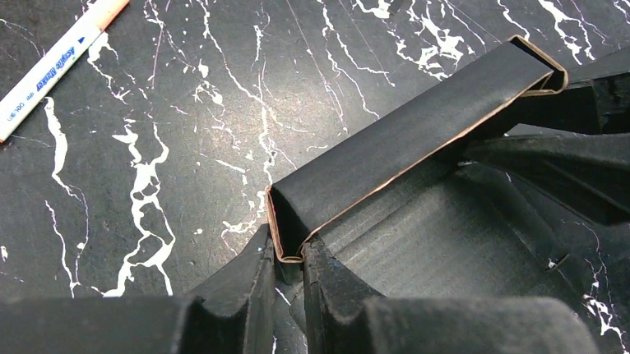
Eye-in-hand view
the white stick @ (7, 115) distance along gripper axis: 0.073 m
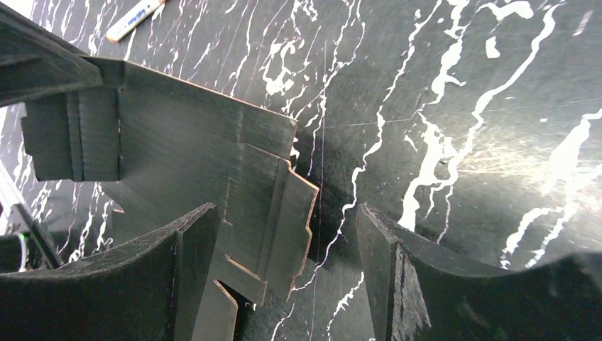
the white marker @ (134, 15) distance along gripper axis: 0.266 m
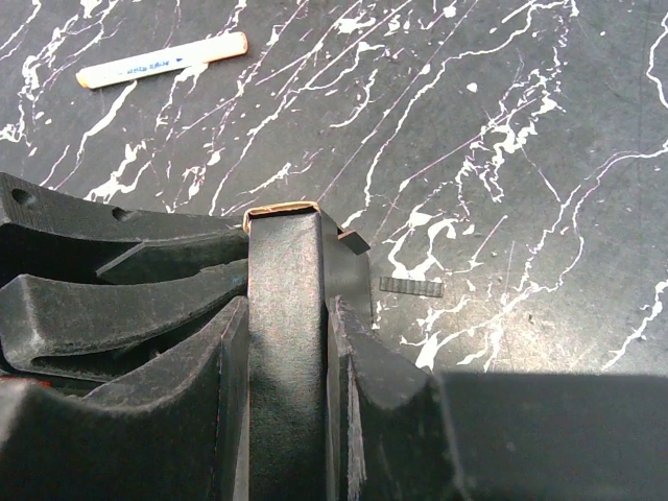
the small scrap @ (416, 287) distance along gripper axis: 0.042 m
